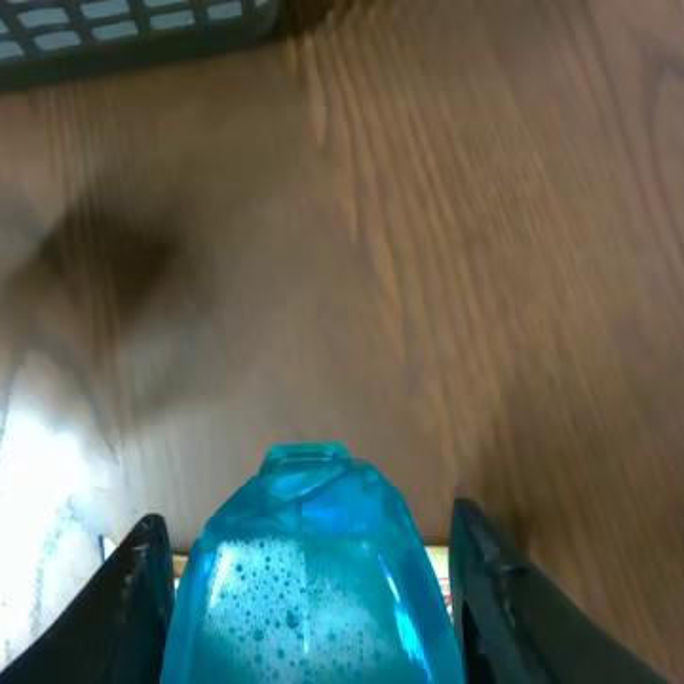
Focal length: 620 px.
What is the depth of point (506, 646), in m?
0.074
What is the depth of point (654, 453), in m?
0.372
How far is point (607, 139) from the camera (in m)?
0.420
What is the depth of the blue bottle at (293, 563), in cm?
8.0
